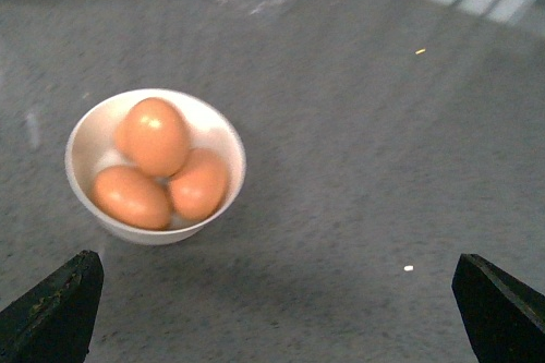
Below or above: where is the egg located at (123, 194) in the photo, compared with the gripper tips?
above
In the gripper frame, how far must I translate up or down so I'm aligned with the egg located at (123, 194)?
down 8.5 cm
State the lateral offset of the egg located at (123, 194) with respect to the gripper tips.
left 8.0 cm
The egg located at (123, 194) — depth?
28.0 cm
